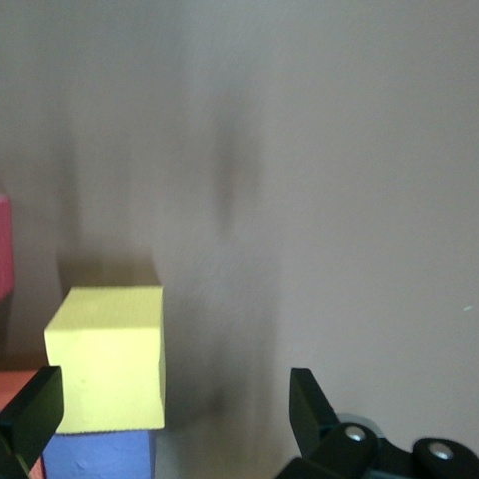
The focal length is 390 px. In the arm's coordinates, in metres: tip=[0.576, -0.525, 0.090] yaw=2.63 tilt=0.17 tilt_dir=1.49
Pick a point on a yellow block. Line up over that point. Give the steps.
Yellow block: at (107, 358)
Where the gripper would land: (174, 302)
Gap right in the image ≈ -0.032 m
Gap up in the image ≈ 0.004 m
Image right, in the arm's axes = (cos(yaw), sin(yaw)) = (cos(2.63), sin(2.63)) = (-0.872, 0.490)
Image up, in the arm's axes = (-sin(yaw), cos(yaw)) = (-0.490, -0.872)
Move = gap right × image right + gap up × image up = -0.032 × (-0.872, 0.490) + 0.004 × (-0.490, -0.872) = (0.026, -0.019) m
Goal = tip + move = (0.576, -0.525) + (0.026, -0.019) = (0.602, -0.544) m
Length of the move = √(0.026² + (-0.019)²) = 0.032 m
Lined up before the move (within 0.02 m)? 0.032 ≥ 0.02, so no
